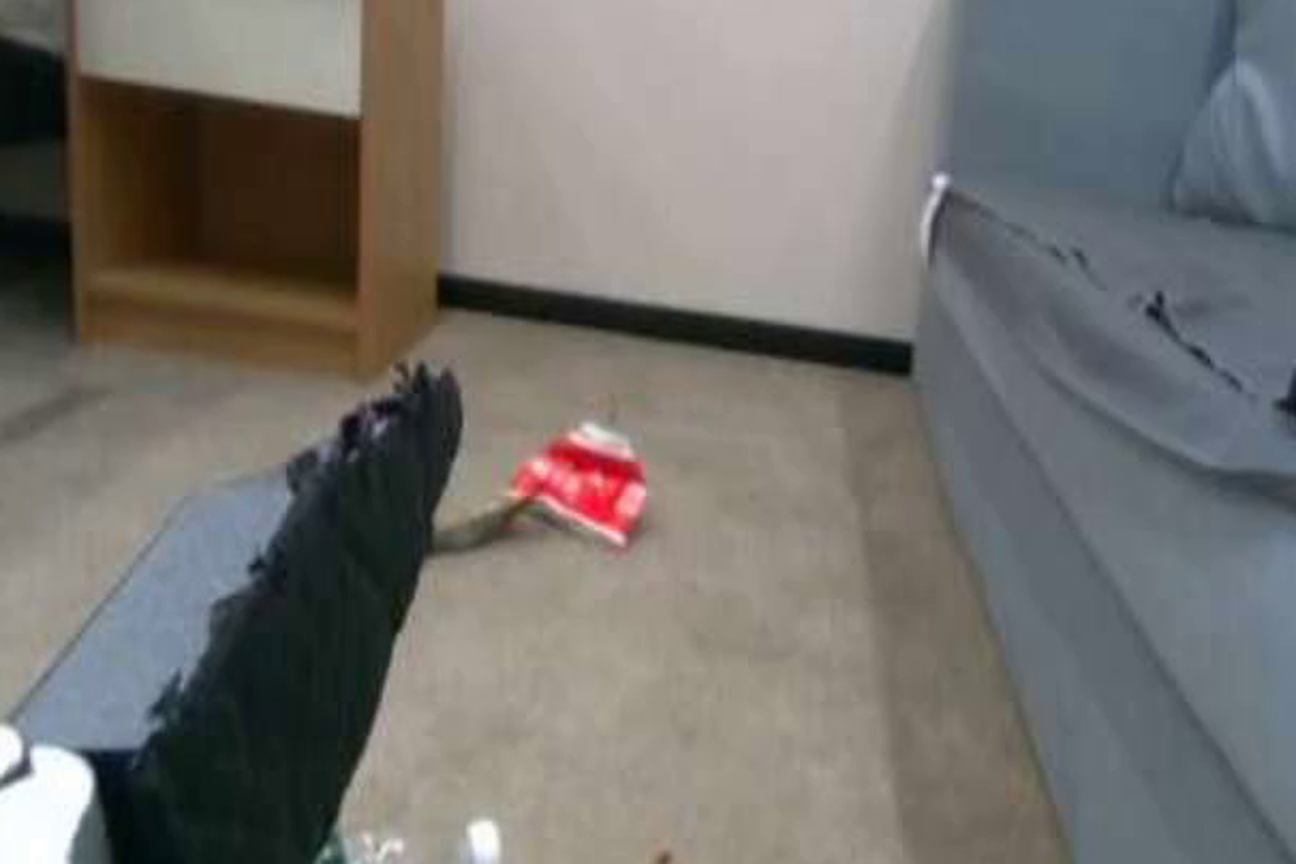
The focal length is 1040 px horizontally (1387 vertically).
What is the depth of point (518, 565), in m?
1.058
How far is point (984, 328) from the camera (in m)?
1.067
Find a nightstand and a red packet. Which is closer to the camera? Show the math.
Nightstand: pixel (255, 75), depth: about 134.8 cm
Red packet: pixel (582, 482), depth: about 116.4 cm
Comparison: 116.4 < 134.8
Closer to the camera: red packet
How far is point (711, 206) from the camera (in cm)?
179.5
